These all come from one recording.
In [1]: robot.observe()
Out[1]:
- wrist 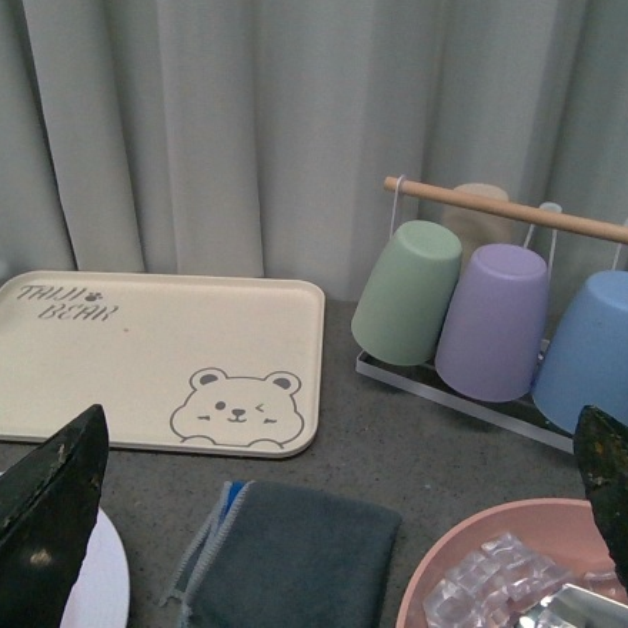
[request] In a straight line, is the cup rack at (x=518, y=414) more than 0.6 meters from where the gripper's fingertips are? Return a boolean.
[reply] False
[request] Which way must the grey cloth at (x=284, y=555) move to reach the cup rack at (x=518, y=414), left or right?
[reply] right
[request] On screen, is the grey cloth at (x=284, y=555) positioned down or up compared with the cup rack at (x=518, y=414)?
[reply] down
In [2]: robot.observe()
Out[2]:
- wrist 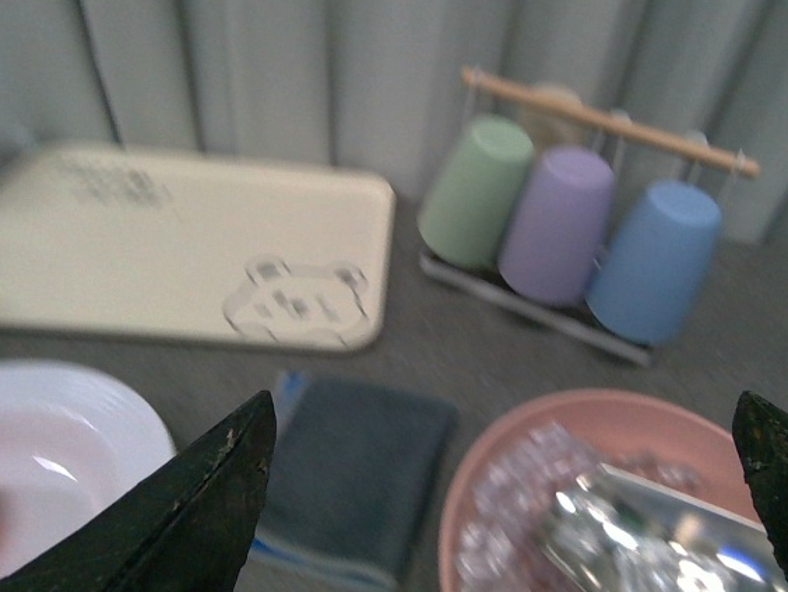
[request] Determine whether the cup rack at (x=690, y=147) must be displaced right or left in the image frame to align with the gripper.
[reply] left
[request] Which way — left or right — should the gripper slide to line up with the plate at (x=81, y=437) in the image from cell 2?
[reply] left
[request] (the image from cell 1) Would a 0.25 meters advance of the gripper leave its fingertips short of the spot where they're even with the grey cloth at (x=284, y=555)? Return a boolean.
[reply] False
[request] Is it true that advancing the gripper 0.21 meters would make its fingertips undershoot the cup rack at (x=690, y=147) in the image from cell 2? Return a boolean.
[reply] True
